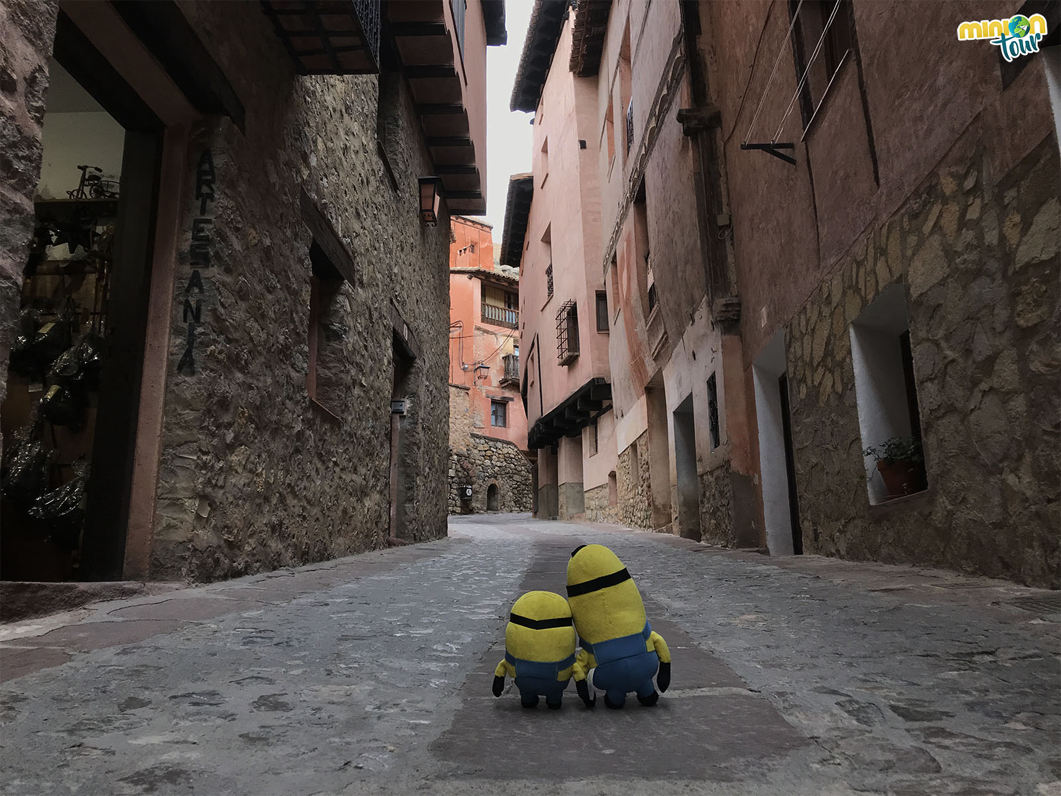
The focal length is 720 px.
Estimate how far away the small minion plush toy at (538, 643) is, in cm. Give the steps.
Edge pixels: (553, 593), (524, 708)
Real size ≈ 24.1 cm
Size in the image = √((553 - 524)² + (708 - 593)²) = 119 px
Depth = focal length · real size / size in the image = 720 · 24.1 / 119 = 145.8 cm
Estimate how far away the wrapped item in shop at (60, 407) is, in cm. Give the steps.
Edge pixels: (38, 407), (86, 407)
Real size ≈ 26.0 cm
Size in the image = 86 - 38 = 48 px
Depth = focal length · real size / size in the image = 720 · 26.0 / 48 = 390.0 cm
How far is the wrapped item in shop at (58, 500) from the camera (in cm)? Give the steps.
Edge pixels: (28, 514), (86, 483)
Real size ≈ 34.3 cm
Size in the image = √((86 - 28)² + (514 - 483)²) = 66 px
Depth = focal length · real size / size in the image = 720 · 34.3 / 66 = 374.2 cm
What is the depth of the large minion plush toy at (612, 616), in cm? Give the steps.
Edge pixels: (602, 545), (616, 708)
Real size ≈ 33.7 cm
Size in the image = √((616 - 602)² + (708 - 545)²) = 164 px
Depth = focal length · real size / size in the image = 720 · 33.7 / 164 = 148.0 cm
